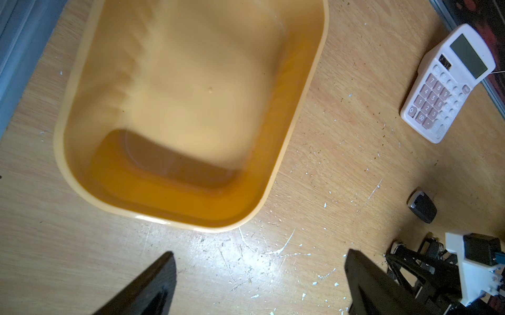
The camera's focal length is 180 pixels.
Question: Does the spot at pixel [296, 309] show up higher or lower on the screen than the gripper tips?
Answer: Lower.

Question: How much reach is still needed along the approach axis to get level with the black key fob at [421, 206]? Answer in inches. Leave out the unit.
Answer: 8.3

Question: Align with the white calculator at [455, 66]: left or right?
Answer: right

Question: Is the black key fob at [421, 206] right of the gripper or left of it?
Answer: right

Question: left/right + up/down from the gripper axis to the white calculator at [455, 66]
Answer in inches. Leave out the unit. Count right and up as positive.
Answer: 13.0, 3.4

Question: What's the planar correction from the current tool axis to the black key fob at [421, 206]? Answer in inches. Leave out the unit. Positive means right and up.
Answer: 12.8, -5.8

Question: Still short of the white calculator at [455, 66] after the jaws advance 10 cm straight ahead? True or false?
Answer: True.

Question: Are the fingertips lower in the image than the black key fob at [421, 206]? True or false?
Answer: True.

